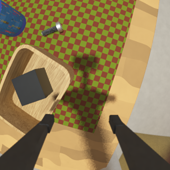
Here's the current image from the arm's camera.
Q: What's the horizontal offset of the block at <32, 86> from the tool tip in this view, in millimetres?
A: Left: 86 mm
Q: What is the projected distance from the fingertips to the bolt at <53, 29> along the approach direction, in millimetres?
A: 124 mm
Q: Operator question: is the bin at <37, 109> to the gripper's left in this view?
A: Yes
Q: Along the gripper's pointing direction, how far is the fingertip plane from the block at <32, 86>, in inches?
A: 3.2 in
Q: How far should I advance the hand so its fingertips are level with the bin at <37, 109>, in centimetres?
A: 13.3 cm
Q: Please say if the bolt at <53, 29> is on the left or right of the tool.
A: Left
